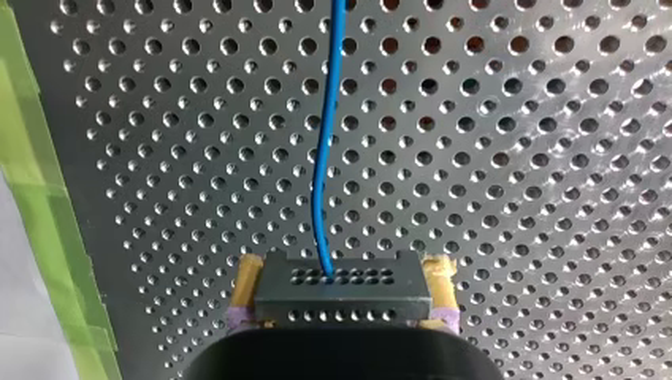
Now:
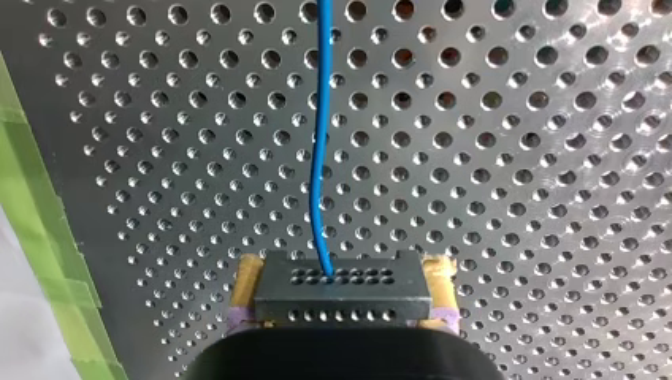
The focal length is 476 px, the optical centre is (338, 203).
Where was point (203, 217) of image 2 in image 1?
[205, 227]
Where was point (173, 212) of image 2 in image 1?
[177, 223]
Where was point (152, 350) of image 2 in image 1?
[150, 356]
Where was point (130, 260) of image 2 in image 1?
[134, 268]
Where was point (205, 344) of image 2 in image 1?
[202, 347]
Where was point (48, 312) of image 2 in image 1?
[50, 319]
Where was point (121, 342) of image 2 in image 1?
[119, 347]
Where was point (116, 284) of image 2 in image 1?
[119, 291]
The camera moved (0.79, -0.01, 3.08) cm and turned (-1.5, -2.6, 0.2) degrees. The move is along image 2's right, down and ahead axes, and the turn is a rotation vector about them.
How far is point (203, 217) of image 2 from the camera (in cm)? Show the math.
Match in image 1: (205, 227)
Lens distortion: small
Without the rotation = (205, 227) rotated by (1.5, 2.6, -0.2) degrees = (228, 215)
Disparity in x = 228 - 203 = 25 px
Pixels from centre = 228 - 338 = -110 px
Depth = (focal length * move right - pixels from centre * move ahead) / disparity = (476 * 0.79 - (-110) * 3.08) / 25 = (376.04 - (-338.8)) / 25 = 714.84 / 25 = 28.6 cm
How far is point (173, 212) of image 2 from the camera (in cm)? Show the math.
Match in image 1: (177, 223)
Lens distortion: small
Without the rotation = (177, 223) rotated by (1.5, 2.6, -0.2) degrees = (201, 211)
Disparity in x = 201 - 173 = 28 px
Pixels from centre = 201 - 338 = -137 px
Depth = (focal length * move right - pixels from centre * move ahead) / disparity = (476 * 0.79 - (-137) * 3.08) / 28 = (376.04 - (-421.96)) / 28 = 798 / 28 = 28.5 cm
